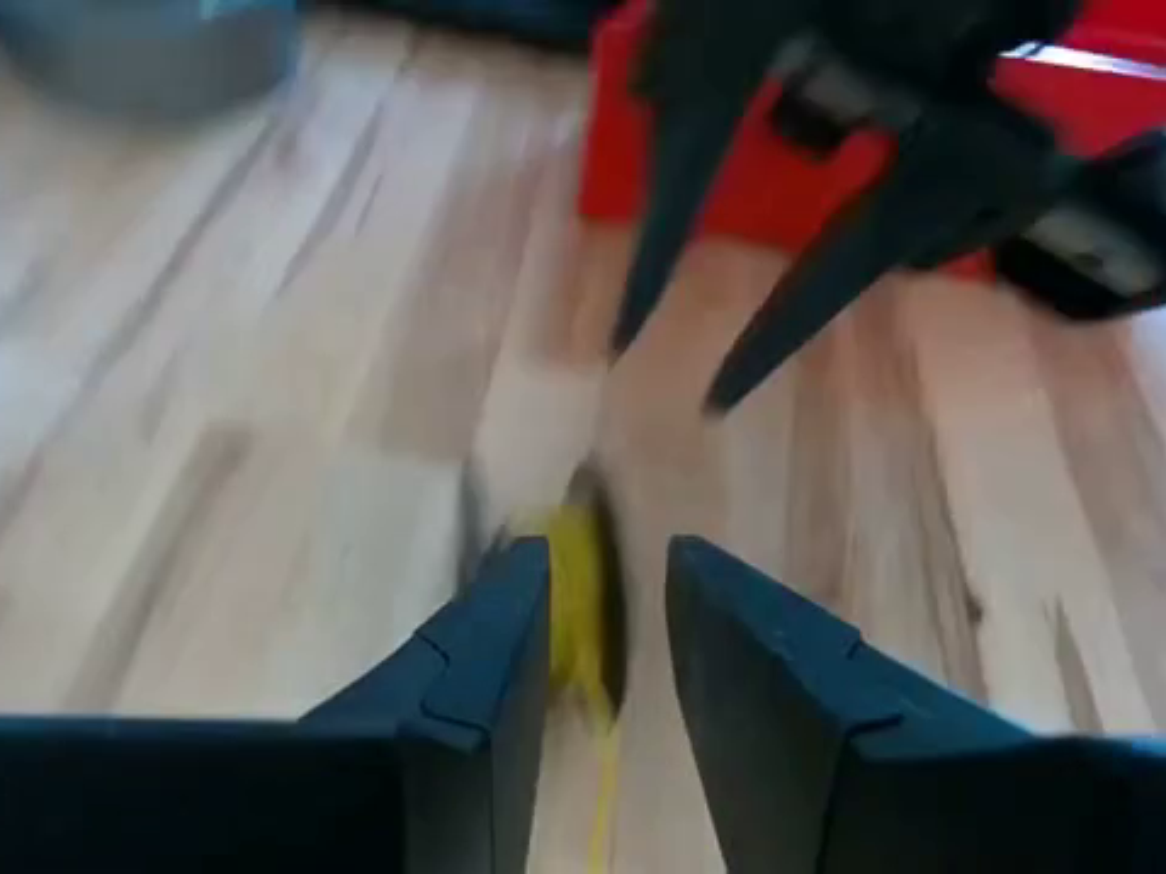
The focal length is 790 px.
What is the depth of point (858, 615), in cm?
24.2
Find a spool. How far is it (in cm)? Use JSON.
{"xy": [134, 59], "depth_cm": 33.8}
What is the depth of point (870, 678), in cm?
6.4
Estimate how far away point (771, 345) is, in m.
0.174
